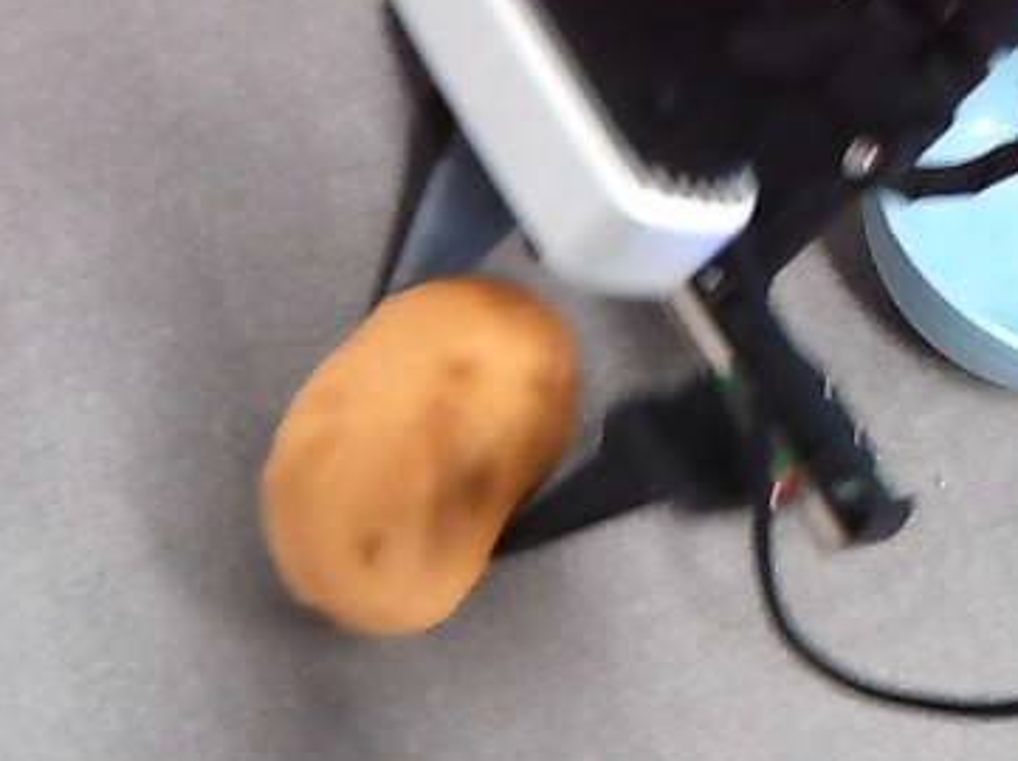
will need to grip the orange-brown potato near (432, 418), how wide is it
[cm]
5.5 centimetres
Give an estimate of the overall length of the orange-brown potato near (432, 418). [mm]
90 millimetres
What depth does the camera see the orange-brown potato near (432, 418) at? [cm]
28.3 centimetres
